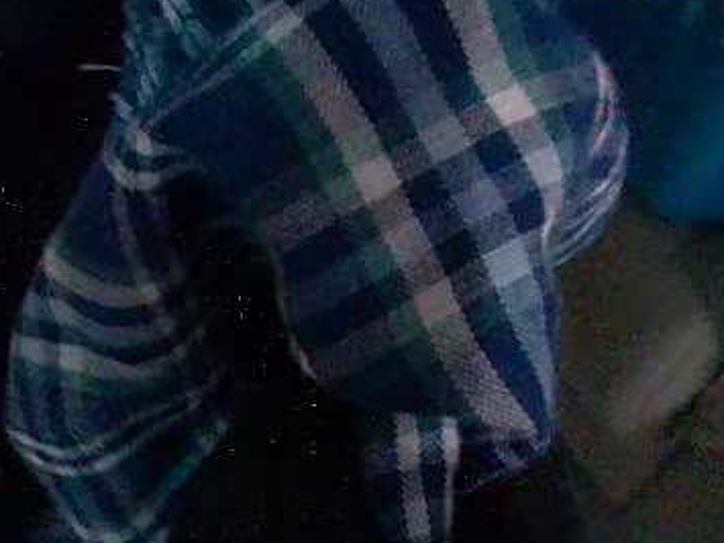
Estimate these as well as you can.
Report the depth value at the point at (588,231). about 8 cm
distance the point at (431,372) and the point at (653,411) about 58 cm
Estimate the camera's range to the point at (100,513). about 9 cm
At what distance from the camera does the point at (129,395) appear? about 8 cm
